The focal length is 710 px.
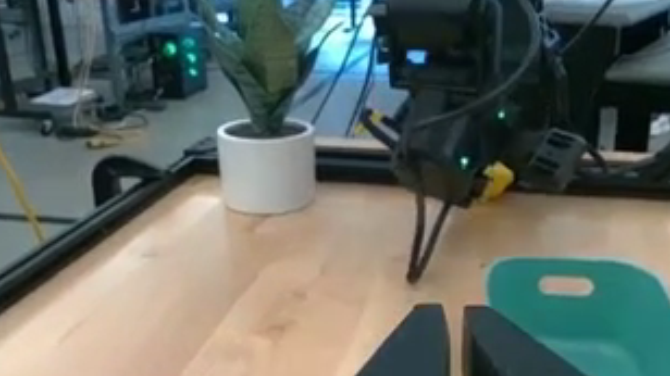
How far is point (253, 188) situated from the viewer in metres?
0.682

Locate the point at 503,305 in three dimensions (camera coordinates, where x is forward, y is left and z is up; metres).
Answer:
(0.437, -0.107, -0.074)

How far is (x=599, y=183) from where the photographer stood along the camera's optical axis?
0.714 metres

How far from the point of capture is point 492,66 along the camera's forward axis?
0.521 meters

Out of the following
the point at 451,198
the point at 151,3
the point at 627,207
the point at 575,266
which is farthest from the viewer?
the point at 151,3

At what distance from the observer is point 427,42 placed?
19.99 inches

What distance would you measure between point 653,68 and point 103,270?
2.857 ft

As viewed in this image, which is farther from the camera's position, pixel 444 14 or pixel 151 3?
pixel 151 3

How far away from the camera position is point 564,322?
44.4 centimetres

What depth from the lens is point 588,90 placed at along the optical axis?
105.9cm

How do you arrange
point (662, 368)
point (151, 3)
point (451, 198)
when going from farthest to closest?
point (151, 3) → point (451, 198) → point (662, 368)

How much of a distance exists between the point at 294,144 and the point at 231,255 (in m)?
0.138

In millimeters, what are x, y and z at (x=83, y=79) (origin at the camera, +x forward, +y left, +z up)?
(4477, 1524, 661)

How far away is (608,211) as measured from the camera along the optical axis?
26.37 inches

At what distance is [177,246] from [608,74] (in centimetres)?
74.8

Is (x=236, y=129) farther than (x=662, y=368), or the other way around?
(x=236, y=129)

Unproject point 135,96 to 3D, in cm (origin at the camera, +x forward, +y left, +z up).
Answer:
(477.3, 129.2, 59.5)

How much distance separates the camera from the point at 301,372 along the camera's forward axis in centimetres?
42.8

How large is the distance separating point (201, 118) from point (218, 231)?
375.0cm

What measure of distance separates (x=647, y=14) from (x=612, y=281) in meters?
0.876

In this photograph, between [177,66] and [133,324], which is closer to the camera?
[133,324]

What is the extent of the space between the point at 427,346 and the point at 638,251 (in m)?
0.552

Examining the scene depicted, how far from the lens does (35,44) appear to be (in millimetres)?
4525
